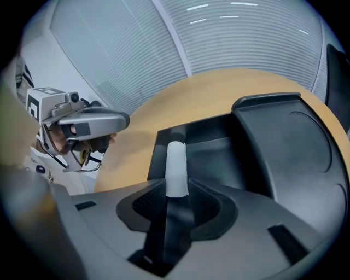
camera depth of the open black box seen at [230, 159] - 11.2 centimeters
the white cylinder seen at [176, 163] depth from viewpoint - 11.3 centimeters
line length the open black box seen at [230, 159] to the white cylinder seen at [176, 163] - 8.2 centimeters
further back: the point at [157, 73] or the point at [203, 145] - The point at [157, 73]
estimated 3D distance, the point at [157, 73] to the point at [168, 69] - 8.4 centimeters
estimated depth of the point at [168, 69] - 47.4 centimeters
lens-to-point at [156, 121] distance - 26.8 centimeters
